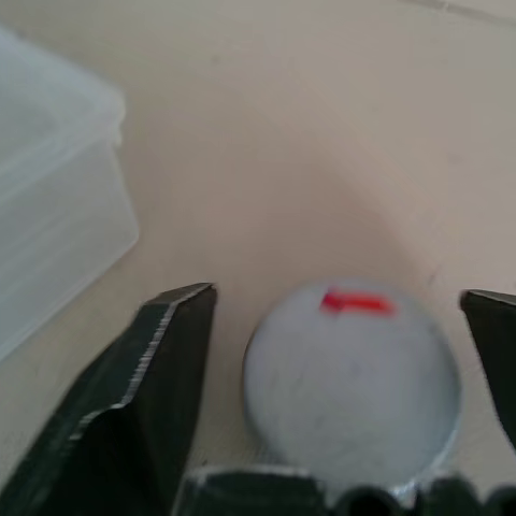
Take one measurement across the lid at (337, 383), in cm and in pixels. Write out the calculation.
Actual size ≈ 4.4 cm
Edge pixels: (243, 373), (460, 397)
Size in pixels = √((460 − 243)² + (397 − 373)²) = 218 px
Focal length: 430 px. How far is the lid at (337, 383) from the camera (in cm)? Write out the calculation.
Depth = focal length × actual size / size in pixels = 430 × 4.4 / 218 = 8.7 cm
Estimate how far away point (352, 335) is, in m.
0.088
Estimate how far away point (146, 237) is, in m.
0.144
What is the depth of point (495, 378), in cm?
8.8
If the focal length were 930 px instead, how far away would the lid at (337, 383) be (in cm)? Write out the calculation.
Depth = focal length × actual size / size in pixels = 930 × 4.4 / 218 = 18.8 cm
